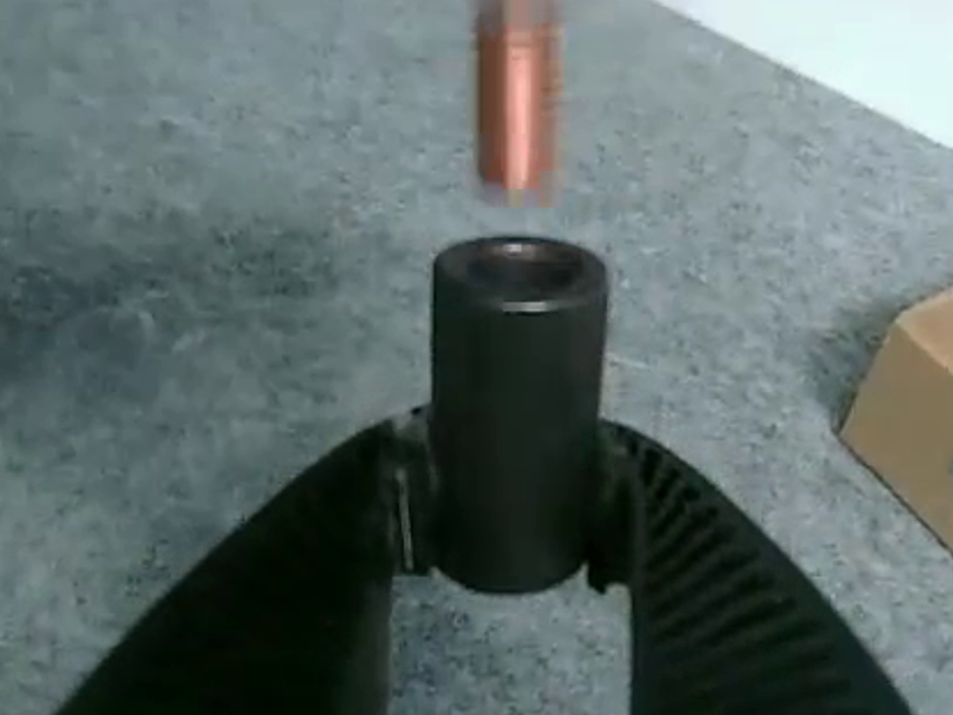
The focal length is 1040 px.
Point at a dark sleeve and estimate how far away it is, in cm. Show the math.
Pixel: (520, 409)
Opposite edges: (501, 594), (523, 235)
Span in pixels = √((523 − 501)² + (594 − 235)²) = 360 px
Physical span ≈ 4.1 cm
Distance from the camera = focal length × physical span ÷ span in pixels = 1040 × 4.1 ÷ 360 = 11.8 cm
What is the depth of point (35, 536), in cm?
24.9
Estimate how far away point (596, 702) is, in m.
0.238
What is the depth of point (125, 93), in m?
0.403
